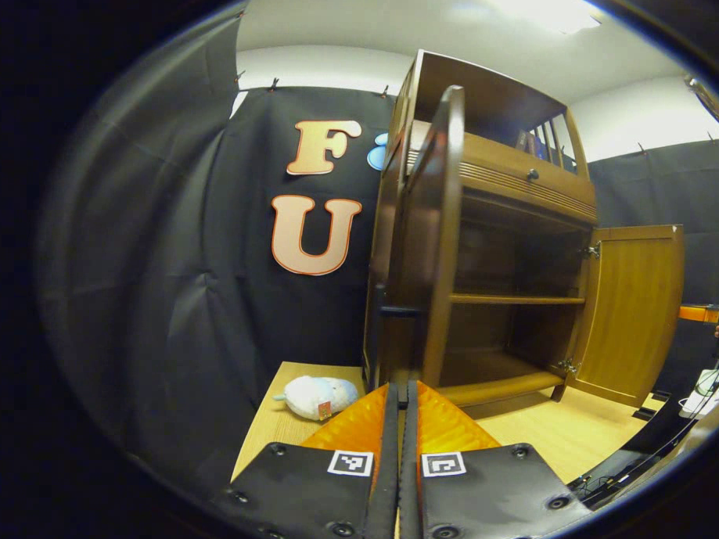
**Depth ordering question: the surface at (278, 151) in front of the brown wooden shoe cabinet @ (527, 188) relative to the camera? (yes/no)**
no

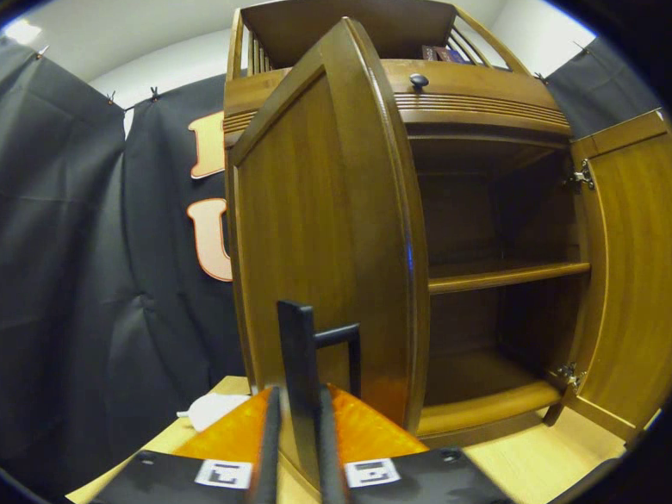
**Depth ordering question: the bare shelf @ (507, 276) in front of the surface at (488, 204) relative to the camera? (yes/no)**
yes

